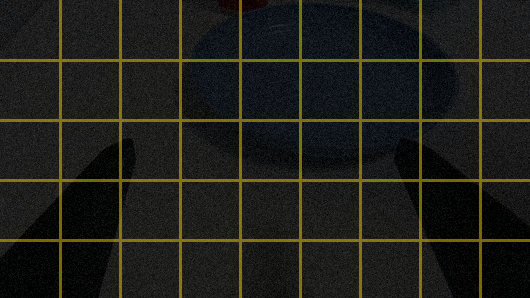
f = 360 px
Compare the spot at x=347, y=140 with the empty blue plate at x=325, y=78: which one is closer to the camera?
That would be the spot at x=347, y=140.
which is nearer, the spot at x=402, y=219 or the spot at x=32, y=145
Pretty sure it's the spot at x=402, y=219.
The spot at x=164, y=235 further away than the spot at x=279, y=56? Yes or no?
No.
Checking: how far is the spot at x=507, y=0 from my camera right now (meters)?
It's about 0.43 m away.
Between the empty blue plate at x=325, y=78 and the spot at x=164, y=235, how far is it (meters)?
It's about 0.18 m.
